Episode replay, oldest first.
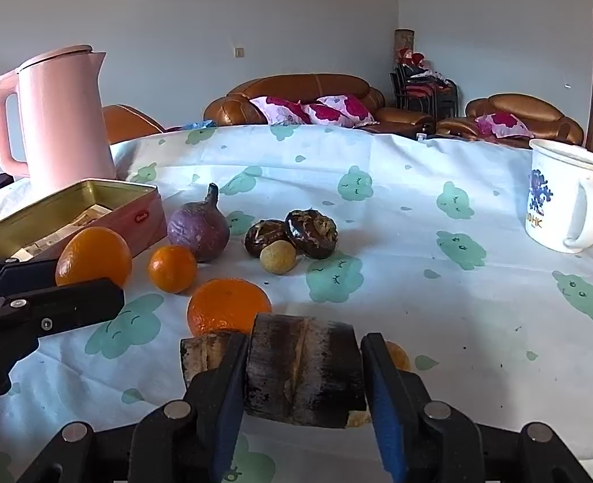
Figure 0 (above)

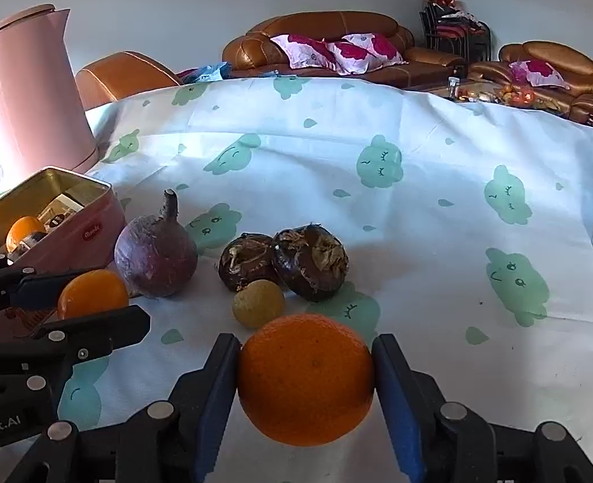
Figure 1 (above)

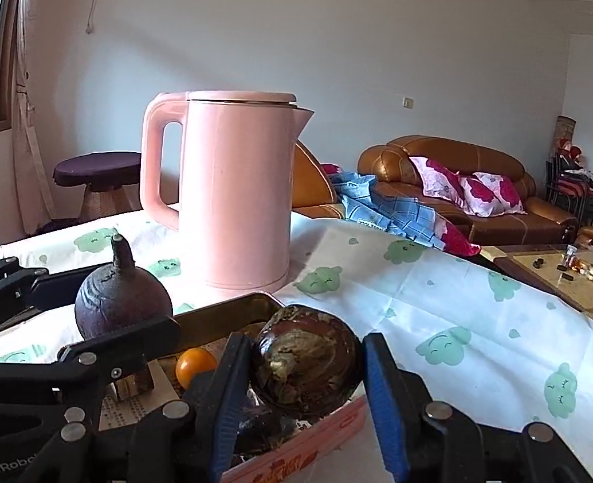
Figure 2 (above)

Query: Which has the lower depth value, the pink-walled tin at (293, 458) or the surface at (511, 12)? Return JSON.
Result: {"value": "pink-walled tin at (293, 458)"}
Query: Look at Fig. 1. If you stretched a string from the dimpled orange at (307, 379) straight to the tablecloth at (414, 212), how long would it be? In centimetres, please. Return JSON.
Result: {"value_cm": 18.9}
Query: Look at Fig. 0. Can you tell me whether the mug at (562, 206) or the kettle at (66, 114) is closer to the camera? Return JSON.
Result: {"value": "mug"}
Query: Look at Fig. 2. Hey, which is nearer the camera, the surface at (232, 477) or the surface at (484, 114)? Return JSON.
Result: {"value": "surface at (232, 477)"}
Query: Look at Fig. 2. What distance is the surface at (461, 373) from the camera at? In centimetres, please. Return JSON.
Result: {"value_cm": 30.2}
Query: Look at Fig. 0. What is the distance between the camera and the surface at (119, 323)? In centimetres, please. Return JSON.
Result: {"value_cm": 21.2}
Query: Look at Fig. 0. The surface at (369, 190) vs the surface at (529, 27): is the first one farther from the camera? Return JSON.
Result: {"value": false}
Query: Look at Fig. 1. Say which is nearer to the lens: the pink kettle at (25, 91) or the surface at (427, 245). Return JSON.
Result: {"value": "surface at (427, 245)"}
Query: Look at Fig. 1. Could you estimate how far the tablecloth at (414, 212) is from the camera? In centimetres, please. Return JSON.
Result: {"value_cm": 25.5}
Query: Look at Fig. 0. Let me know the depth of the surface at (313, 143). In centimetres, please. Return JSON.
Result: {"value_cm": 46.1}
